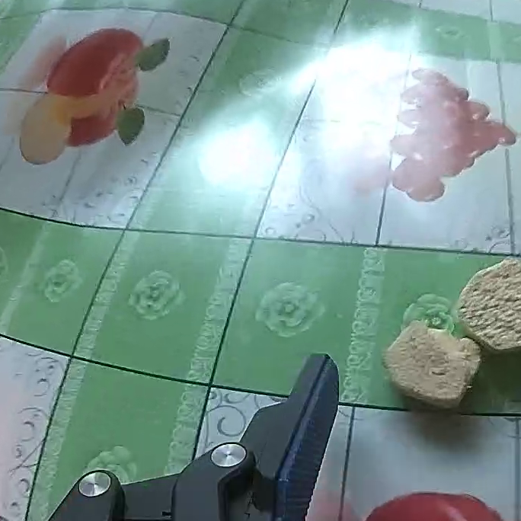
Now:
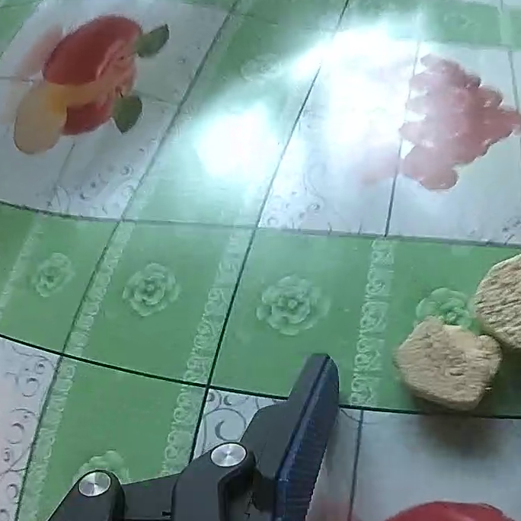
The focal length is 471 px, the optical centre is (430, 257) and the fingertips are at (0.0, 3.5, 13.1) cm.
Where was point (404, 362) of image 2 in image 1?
[392, 363]
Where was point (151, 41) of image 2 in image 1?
[152, 54]
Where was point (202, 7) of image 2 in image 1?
[201, 20]
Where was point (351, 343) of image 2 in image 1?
[344, 346]
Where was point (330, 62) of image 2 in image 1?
[325, 76]
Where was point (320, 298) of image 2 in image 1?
[315, 303]
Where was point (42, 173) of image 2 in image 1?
[48, 182]
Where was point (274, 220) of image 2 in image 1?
[272, 230]
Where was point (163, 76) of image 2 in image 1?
[165, 89]
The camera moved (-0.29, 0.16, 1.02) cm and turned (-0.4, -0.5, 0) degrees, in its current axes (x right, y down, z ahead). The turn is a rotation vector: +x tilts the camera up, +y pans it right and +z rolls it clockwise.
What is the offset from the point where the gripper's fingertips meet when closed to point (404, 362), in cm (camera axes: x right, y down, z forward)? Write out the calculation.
Same point in image 1: (392, 363)
Lens distortion: small
With the camera's turn undone = (392, 363) rotated by (0.4, 0.5, 0) degrees = (396, 359)
Disparity in x = 396 − 404 = -8 px, too small to triangulate
Depth ≈ 12.0 cm
Right of the camera = (x − centre x) × depth ÷ focal length = (404 − 430) × 12.0 ÷ 471 = -0.7 cm
Down from the camera = (y − centre y) × depth ÷ focal length = (362 − 257) × 12.0 ÷ 471 = 2.7 cm
Offset = (right, down, depth) − fingertips = (-0.7, 2.7, 12.0) − (0.0, 3.5, 13.1) = (-0.7, -0.8, -1.1) cm
If I closed now, would that point be between the fingertips? yes
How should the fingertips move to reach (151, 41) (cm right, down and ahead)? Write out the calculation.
Same point in image 1: (152, 54)
Lens distortion: too large to triangulate
Depth ≈ 19.5 cm
Right of the camera ≈ -14.6 cm
Down from the camera ≈ -11.3 cm
Offset = (right, down, depth) − fingertips = (-14.6, -11.3, 19.5) − (0.0, 3.5, 13.1) = (-14.6, -14.8, 6.4) cm
If I closed now, would that point be between the fingertips? no
